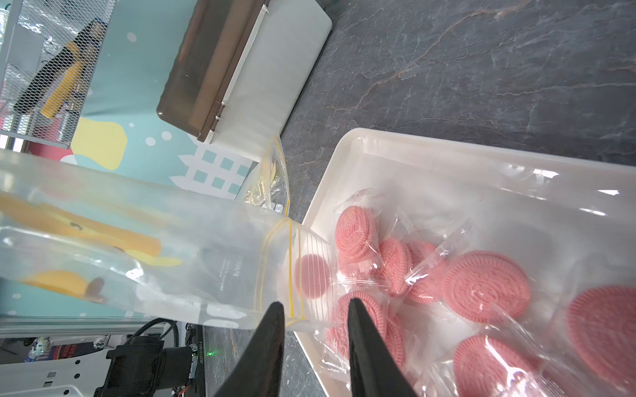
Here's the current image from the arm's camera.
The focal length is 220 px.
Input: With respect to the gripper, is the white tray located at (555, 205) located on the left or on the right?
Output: Right, that's it.
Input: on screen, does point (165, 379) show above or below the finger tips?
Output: Point (165, 379) appears below the finger tips in the picture.
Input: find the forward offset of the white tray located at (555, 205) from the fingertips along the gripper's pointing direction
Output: It's 56 millimetres.
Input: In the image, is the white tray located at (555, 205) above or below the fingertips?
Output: In the image, the white tray located at (555, 205) is above the fingertips.
